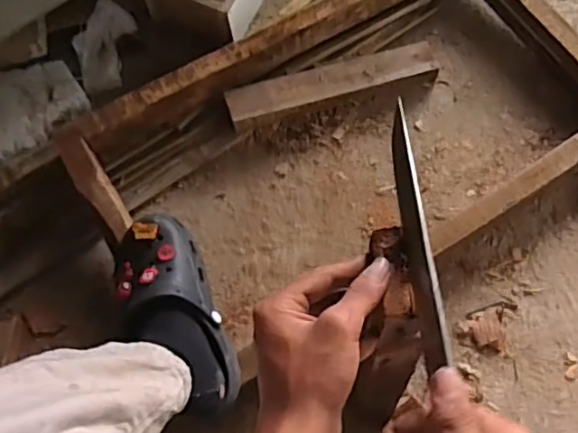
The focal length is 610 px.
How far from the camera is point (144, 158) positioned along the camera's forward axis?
0.962 metres

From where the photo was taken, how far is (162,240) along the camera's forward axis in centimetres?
76.7

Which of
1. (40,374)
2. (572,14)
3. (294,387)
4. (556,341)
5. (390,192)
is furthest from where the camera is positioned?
(572,14)

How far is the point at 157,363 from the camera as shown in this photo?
0.619 meters

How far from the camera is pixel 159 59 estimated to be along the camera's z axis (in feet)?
3.550

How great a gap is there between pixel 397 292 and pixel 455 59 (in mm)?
700

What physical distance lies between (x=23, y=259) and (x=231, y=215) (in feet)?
0.975

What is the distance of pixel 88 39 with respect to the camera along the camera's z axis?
108.1 cm

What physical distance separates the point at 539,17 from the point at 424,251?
2.336 ft

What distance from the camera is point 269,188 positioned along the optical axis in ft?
3.063

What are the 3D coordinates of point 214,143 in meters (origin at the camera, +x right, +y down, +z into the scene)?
(-0.113, -0.114, 0.967)

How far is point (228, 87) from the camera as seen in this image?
97.3cm

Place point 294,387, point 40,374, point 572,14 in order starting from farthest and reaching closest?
1. point 572,14
2. point 40,374
3. point 294,387

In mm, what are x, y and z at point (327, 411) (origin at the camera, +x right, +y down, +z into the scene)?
(23, 113, 355)

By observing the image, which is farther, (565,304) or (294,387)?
(565,304)

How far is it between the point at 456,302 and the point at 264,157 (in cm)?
36.9

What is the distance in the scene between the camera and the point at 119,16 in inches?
43.22

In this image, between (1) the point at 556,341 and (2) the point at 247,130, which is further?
(2) the point at 247,130

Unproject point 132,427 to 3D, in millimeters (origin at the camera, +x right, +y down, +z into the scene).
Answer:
(-133, 182, 557)

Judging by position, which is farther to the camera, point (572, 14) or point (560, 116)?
point (572, 14)

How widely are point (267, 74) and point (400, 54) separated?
0.220m

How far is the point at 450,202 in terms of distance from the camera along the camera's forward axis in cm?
88.0

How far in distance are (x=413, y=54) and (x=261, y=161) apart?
0.302 m
